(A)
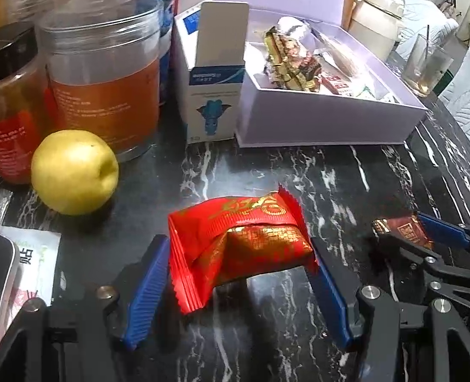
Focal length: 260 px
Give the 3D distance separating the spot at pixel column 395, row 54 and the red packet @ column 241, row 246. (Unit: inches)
~28.5 inches

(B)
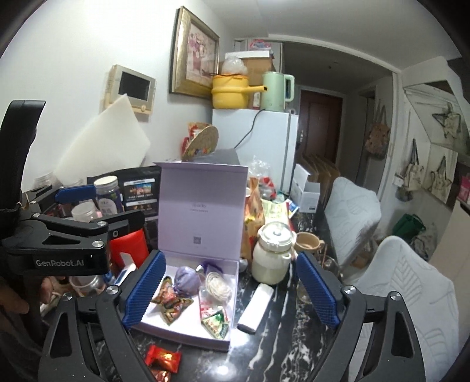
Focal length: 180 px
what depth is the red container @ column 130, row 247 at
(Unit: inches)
~14.0 inches

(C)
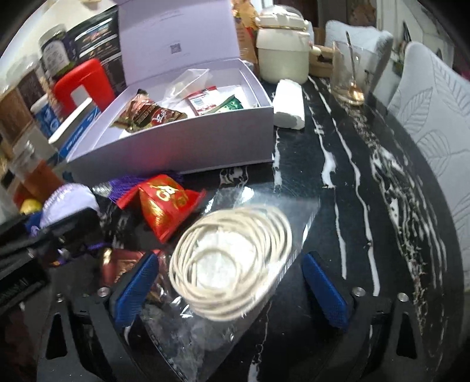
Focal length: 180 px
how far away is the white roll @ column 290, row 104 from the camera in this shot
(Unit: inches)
~7.7 inches

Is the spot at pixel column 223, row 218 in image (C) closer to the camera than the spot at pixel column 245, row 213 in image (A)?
nope

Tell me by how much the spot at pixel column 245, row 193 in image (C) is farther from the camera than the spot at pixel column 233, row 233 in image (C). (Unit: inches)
~1.0 inches

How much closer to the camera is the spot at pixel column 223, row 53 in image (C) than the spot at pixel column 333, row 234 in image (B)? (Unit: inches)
17.3 inches

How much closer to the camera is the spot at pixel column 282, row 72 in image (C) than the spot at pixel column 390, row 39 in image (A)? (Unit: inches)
3.8 inches

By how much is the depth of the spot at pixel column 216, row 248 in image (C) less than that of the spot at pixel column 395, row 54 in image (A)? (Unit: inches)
16.5 inches

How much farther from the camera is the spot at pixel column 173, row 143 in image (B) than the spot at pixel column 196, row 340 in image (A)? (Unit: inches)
27.8 inches

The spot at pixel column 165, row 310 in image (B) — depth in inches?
~12.4 inches

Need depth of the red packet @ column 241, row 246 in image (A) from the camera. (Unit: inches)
~3.9 inches

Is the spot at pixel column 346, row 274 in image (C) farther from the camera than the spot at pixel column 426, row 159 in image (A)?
nope

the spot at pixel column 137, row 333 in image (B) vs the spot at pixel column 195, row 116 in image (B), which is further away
the spot at pixel column 195, row 116 in image (B)

